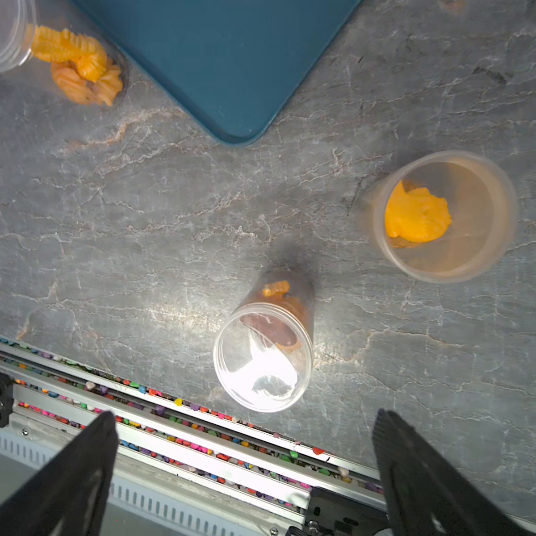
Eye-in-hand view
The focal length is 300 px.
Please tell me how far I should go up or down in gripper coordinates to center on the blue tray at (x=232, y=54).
12.3 cm up
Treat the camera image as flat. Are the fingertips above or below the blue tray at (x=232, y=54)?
below
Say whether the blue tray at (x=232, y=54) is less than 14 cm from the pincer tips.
no
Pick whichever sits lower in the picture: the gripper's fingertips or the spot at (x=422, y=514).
the spot at (x=422, y=514)
